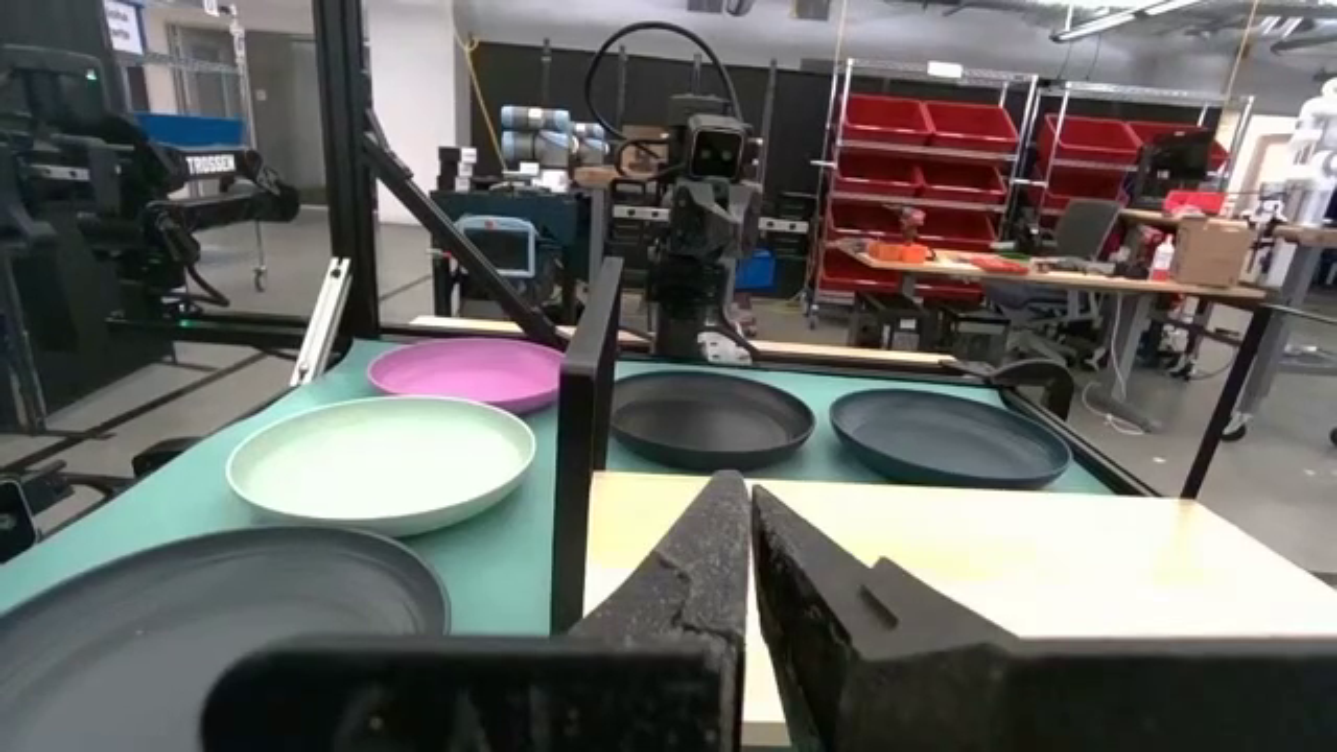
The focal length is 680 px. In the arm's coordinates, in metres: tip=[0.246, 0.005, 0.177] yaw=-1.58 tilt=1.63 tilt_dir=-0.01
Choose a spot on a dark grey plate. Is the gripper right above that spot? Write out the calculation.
Dark grey plate: pixel (122, 644)
Going straight down, the gripper lands: below the picture
Gap right in the picture ~ -0.256 m
Gap up in the picture ~ 0.166 m
Picture right, in the arm's axes = (cos(yaw), sin(yaw)) = (cos(-1.58), sin(-1.58)) = (-0.009, -1.000)
Picture up, in the arm's axes = (-sin(yaw), cos(yaw)) = (1.000, -0.009)
Move = gap right * picture right + gap up * picture up = -0.256 * (-0.009, -1.000) + 0.166 * (1.000, -0.009) = (0.168, 0.255) m
Target = tip + move = (0.246, 0.005) + (0.168, 0.255) = (0.414, 0.260) m
Length of the move = sqrt(0.168**2 + 0.255**2) = 0.305 m
Lined up (within 0.02 m)? 0.305 >= 0.02, so no
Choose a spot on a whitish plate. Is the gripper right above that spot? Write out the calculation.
Whitish plate: pixel (391, 466)
Going straight down, the gripper lands: below the picture
Gap right in the picture ~ -0.201 m
Gap up in the picture ~ 0.349 m
Picture right, in the arm's axes = (cos(yaw), sin(yaw)) = (cos(-1.58), sin(-1.58)) = (-0.009, -1.000)
Picture up, in the arm's axes = (-sin(yaw), cos(yaw)) = (1.000, -0.009)
Move = gap right * picture right + gap up * picture up = -0.201 * (-0.009, -1.000) + 0.349 * (1.000, -0.009) = (0.351, 0.198) m
Target = tip + move = (0.246, 0.005) + (0.351, 0.198) = (0.597, 0.203) m
Length of the move = sqrt(0.351**2 + 0.198**2) = 0.403 m
Lined up (within 0.02 m)? 0.403 >= 0.02, so no
